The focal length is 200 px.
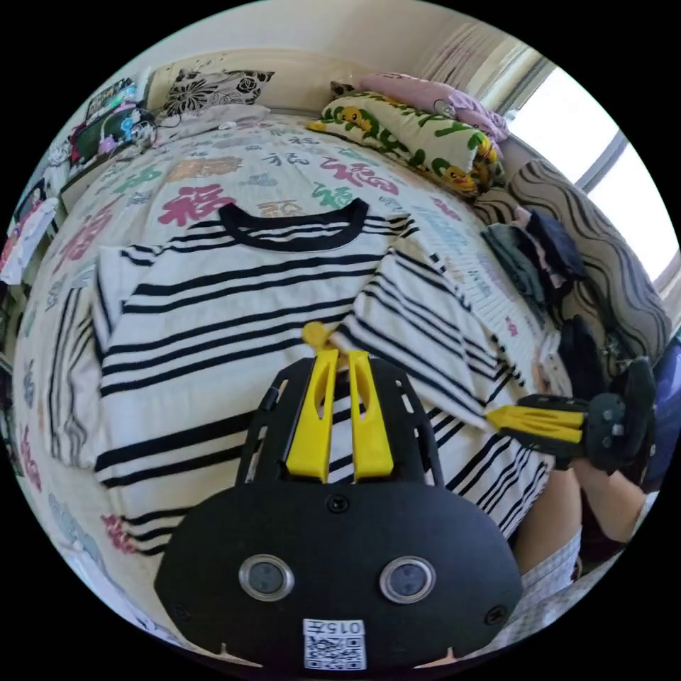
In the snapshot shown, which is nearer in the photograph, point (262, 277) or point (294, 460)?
point (294, 460)

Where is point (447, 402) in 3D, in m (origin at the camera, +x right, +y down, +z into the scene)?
(0.113, 0.059, 0.192)

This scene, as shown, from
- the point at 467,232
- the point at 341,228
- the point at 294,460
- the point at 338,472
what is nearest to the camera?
the point at 294,460

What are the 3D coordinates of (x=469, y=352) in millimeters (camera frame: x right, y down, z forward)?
(165, 7, 230)

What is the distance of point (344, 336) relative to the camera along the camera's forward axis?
183 mm

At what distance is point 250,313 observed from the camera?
0.572 ft

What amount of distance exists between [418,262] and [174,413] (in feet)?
1.086

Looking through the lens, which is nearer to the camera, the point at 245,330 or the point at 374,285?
the point at 245,330

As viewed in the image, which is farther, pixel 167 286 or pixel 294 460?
pixel 167 286

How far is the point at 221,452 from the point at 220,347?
0.284 ft

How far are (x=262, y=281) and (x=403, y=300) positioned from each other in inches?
6.29

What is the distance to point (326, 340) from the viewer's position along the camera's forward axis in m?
0.185

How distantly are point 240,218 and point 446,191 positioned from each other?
0.926 metres

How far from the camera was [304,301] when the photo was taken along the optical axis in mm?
195

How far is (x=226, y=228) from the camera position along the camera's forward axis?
0.196 meters

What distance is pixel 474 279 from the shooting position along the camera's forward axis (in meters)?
0.337

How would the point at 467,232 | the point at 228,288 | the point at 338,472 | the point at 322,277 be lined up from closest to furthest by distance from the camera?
the point at 338,472 < the point at 228,288 < the point at 322,277 < the point at 467,232

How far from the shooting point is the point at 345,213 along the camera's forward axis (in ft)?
0.885

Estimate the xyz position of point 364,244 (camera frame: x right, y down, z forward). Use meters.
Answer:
(0.031, -0.140, 0.252)

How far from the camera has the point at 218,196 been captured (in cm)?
23.0

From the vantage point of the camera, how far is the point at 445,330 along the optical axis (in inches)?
8.97

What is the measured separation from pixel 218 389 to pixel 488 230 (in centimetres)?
83.7

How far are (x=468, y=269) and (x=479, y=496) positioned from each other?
0.398 metres
